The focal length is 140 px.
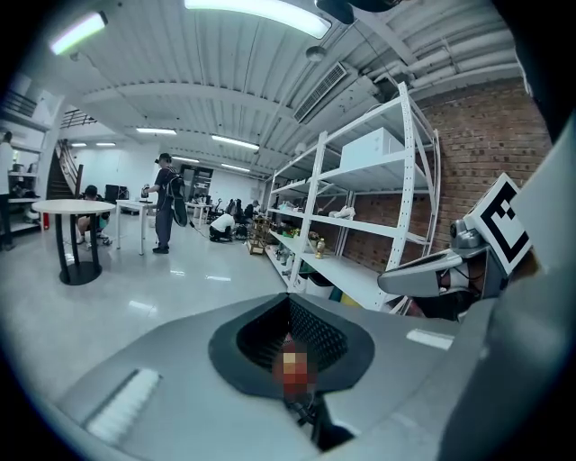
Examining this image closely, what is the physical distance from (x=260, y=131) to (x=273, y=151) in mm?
1056

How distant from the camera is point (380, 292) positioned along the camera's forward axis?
1.916 ft

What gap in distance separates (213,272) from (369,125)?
237.4cm

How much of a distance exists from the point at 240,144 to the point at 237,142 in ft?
0.326

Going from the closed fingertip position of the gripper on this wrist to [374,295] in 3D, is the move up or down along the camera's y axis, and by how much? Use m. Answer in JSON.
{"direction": "down", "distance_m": 0.368}

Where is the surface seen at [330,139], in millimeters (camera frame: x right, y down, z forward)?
(440, -910, 1205)

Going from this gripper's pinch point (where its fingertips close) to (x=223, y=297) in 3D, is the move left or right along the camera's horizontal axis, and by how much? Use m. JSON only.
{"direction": "left", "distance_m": 0.672}

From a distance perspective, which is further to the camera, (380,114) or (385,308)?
(385,308)

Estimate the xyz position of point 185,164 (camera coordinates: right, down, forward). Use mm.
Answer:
(-4241, -2680, 4596)

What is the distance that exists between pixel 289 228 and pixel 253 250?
0.948 metres

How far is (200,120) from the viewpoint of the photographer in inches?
95.87

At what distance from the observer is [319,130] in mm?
2052

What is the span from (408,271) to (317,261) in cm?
115.5

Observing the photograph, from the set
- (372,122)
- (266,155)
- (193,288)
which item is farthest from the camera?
(266,155)

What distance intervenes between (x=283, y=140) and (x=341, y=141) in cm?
255.8

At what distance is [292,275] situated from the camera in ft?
4.973

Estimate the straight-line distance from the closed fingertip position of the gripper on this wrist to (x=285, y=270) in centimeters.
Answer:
185.5

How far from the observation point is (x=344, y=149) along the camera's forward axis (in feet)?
3.501

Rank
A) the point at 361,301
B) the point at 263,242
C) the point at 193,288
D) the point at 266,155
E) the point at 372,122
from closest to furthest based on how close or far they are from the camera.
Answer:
the point at 361,301
the point at 372,122
the point at 193,288
the point at 263,242
the point at 266,155

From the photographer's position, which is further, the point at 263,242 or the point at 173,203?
the point at 263,242

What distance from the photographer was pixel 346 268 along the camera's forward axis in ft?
3.799

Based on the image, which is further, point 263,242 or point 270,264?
point 263,242

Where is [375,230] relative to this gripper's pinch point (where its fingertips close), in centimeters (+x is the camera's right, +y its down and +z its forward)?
(47.9, -4.4, 56.3)

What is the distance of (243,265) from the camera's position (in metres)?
2.171

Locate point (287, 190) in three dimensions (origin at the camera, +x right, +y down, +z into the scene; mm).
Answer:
(2, -694, 2428)

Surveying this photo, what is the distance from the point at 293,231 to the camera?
223.6 cm

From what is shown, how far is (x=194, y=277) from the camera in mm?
1425
